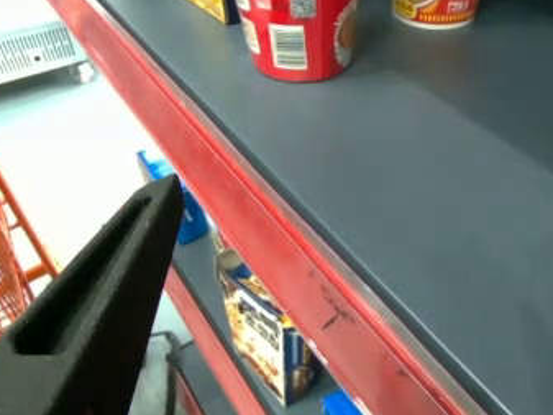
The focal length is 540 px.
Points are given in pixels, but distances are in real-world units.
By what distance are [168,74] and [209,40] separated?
4.7cm

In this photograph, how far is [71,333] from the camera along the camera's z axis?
0.088 metres

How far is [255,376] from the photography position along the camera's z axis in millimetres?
611

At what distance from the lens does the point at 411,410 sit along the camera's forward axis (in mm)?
217

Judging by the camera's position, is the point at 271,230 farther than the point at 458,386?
Yes

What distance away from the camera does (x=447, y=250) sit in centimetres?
25.4

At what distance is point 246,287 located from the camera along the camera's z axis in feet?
1.746

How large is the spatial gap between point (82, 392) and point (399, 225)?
8.21 inches

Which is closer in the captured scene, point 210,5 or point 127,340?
point 127,340

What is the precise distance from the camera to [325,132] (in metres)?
0.329

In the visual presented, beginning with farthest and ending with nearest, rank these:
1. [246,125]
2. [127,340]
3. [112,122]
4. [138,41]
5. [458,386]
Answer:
1. [112,122]
2. [138,41]
3. [246,125]
4. [458,386]
5. [127,340]

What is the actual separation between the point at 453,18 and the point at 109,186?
1.329m

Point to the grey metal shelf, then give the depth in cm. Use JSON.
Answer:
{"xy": [521, 161], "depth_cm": 29.4}

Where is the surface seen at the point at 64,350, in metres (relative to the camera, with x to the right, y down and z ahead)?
(-0.031, 0.021, 0.084)

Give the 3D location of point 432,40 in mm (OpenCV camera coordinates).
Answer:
(121, -131, 405)

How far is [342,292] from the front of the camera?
0.247 m

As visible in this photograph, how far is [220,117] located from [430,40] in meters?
0.180

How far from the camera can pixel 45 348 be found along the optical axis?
87 mm
